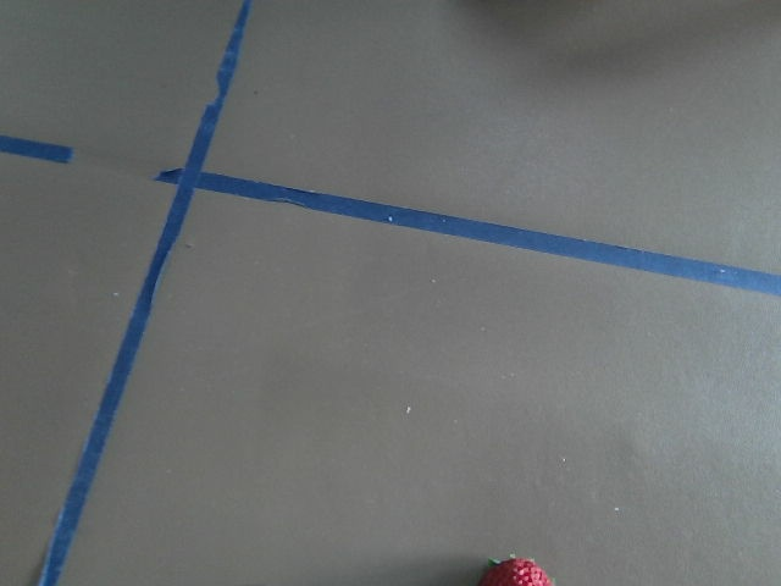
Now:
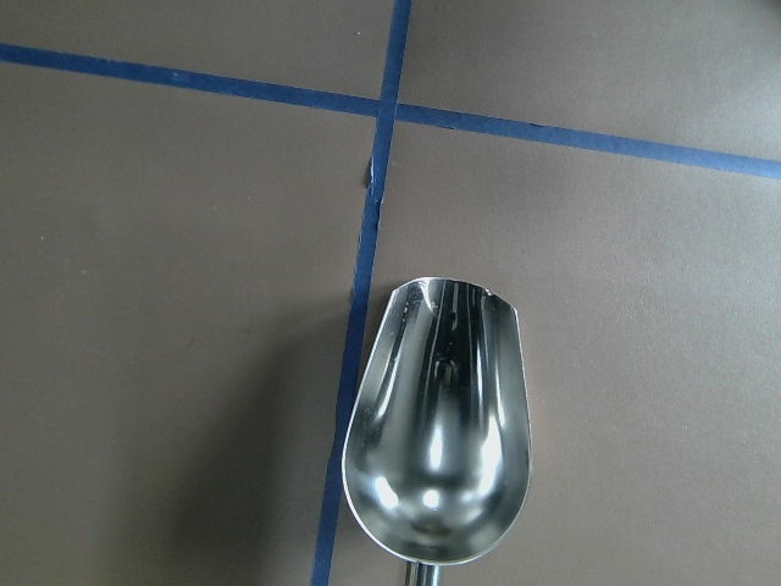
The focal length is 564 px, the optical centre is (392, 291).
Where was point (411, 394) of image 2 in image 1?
out of view
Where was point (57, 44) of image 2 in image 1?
[582, 232]
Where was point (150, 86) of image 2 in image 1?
[694, 283]
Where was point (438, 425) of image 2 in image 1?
out of view
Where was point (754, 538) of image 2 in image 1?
out of view
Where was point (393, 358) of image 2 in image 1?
out of view
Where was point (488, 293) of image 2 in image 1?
out of view
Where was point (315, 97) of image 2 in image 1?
out of view
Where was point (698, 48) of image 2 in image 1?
out of view
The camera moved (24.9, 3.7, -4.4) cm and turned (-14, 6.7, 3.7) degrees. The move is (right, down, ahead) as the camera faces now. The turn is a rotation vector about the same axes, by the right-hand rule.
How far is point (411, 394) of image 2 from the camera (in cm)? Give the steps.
Same point in image 1: out of view, so can't triangulate
Depth ≈ 30.5 cm
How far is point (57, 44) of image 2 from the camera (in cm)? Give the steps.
Same point in image 1: (582, 232)
Lens distortion: small
Without the rotation = (582, 232) rotated by (14, -6.7, -3.7) degrees = (511, 80)
Parallax in x = 511 − 57 = 454 px
Pixels from centre = 511 − 392 = 119 px
Depth = (focal length × move right − pixels from centre × move ahead) / parallax = (564 × 24.9 − 119 × (-4.4)) / 454 = (14043.6 − (-523.6)) / 454 = 14567.2 / 454 = 32.1 cm
